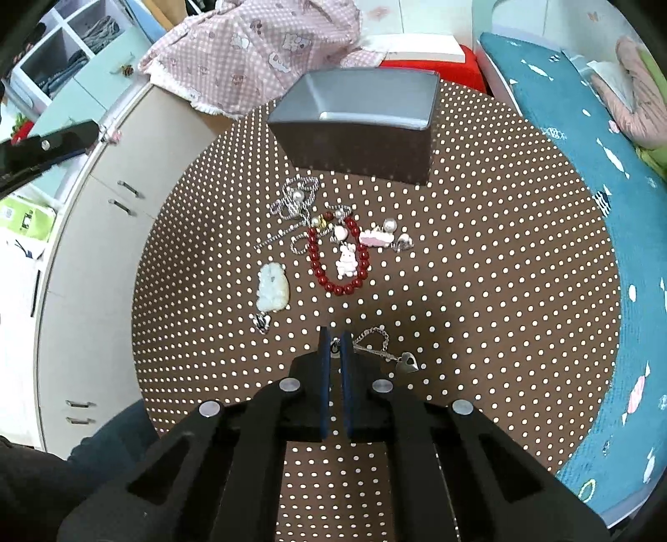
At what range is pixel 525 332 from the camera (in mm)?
150

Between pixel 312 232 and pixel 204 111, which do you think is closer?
pixel 312 232

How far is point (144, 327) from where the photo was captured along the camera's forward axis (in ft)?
0.822

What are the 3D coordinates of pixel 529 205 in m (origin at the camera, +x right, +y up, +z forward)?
(0.178, 0.060, 0.178)

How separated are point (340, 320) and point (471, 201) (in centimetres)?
15.1

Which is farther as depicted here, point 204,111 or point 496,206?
point 204,111

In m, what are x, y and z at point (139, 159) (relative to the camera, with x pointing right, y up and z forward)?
(-0.688, 0.402, 0.657)

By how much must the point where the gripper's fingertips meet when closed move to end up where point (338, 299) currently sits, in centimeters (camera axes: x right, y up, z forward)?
(0.3, 1.5, 7.1)

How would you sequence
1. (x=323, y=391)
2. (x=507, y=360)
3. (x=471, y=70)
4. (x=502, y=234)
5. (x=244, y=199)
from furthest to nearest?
(x=471, y=70)
(x=244, y=199)
(x=502, y=234)
(x=507, y=360)
(x=323, y=391)

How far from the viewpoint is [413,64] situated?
2.687 ft

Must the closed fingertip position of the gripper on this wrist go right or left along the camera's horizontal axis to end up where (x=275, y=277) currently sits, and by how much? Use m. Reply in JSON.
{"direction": "left", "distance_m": 0.049}

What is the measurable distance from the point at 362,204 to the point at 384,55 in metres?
1.113

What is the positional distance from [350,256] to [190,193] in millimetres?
248

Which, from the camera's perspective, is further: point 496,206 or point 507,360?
point 496,206

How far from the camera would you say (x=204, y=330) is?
0.739 ft

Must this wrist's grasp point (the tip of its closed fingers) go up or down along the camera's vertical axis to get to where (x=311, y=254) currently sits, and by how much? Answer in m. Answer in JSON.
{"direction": "up", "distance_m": 0.051}

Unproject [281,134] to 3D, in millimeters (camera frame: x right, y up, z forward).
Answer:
(-47, 126, 208)

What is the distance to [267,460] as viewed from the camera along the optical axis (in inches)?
1.92

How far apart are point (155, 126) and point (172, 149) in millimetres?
136

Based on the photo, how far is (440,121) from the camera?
0.232 m

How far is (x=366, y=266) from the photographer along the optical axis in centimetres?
19.9

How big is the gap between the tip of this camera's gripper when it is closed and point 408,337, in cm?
7.2

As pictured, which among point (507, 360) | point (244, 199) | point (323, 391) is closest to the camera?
point (323, 391)

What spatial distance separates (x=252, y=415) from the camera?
6.4cm

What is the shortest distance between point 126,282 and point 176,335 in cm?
71.7

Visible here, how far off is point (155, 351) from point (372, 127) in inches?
12.33

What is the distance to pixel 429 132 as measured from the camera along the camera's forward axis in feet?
0.509
